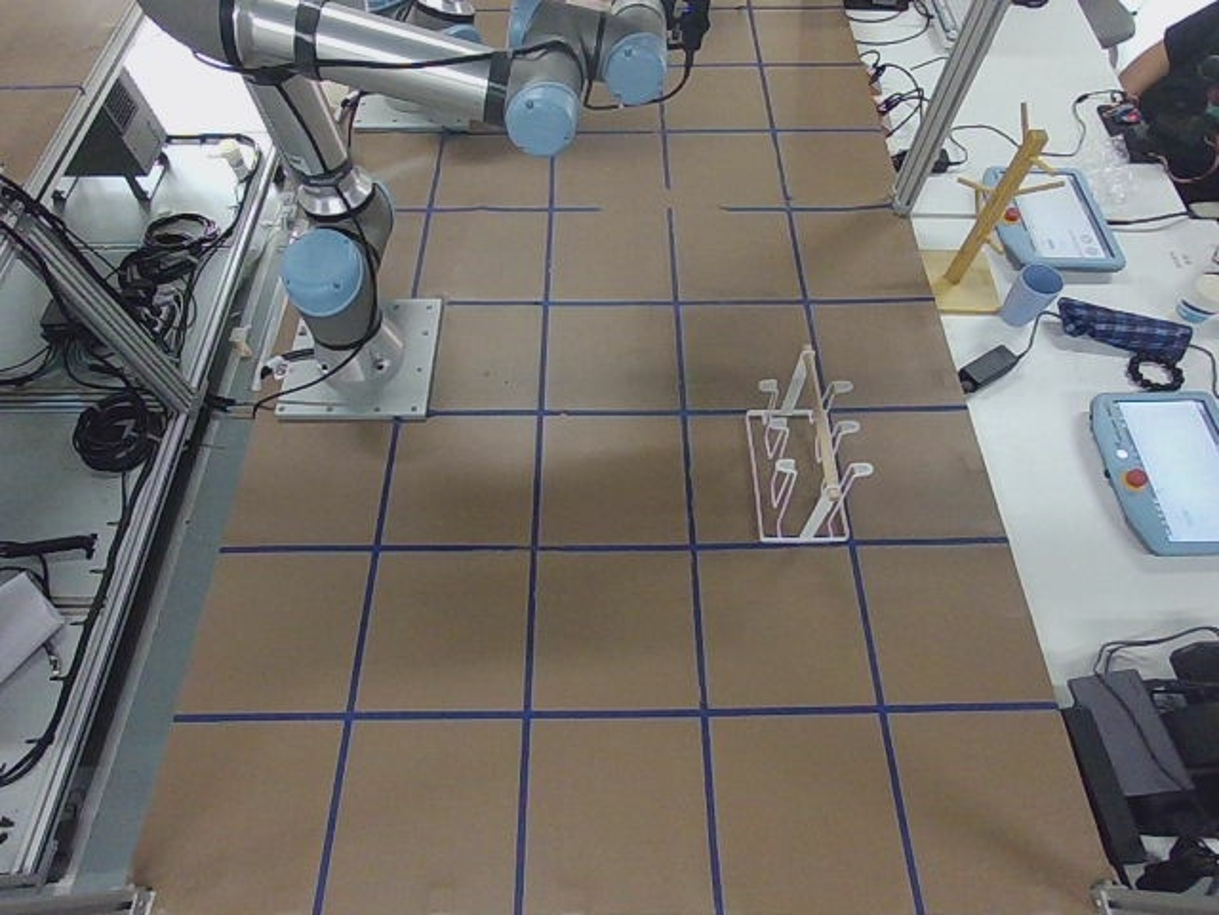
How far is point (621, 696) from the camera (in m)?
0.956
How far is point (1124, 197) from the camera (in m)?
1.525
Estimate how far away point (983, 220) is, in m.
1.271
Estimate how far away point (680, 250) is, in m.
1.361
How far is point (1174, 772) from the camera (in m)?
0.882
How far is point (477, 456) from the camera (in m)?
1.144
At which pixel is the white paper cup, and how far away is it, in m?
(1199, 302), 1.310 m
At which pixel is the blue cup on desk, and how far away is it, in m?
(1037, 284), 1.309 m
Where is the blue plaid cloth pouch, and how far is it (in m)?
(1115, 326), 1.307 m
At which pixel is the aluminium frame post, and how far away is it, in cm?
(964, 67), 113.9 cm
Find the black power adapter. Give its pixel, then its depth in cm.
(989, 365), 129.2 cm
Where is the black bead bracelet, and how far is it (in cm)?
(1134, 372), 130.8 cm
